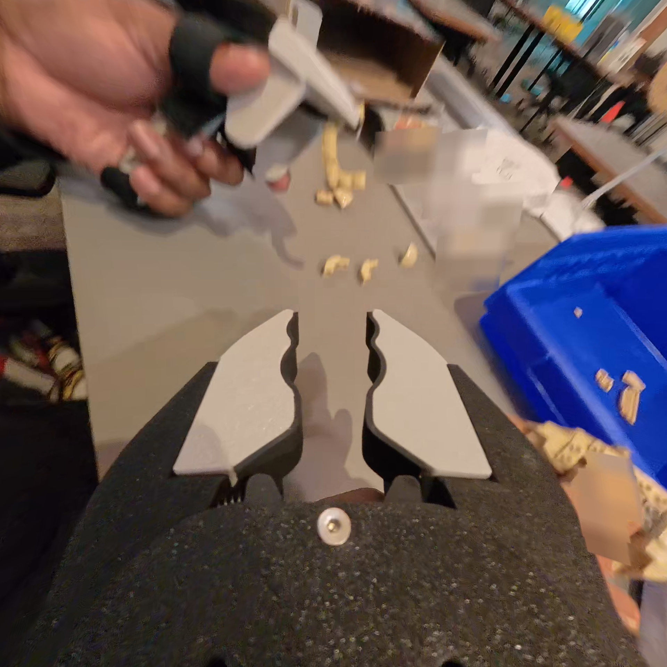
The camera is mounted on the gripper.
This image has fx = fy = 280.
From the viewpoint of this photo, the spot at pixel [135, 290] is 0.18 metres away.
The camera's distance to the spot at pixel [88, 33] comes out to 0.13 metres.
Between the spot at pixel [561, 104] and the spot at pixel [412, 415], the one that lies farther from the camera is the spot at pixel [561, 104].
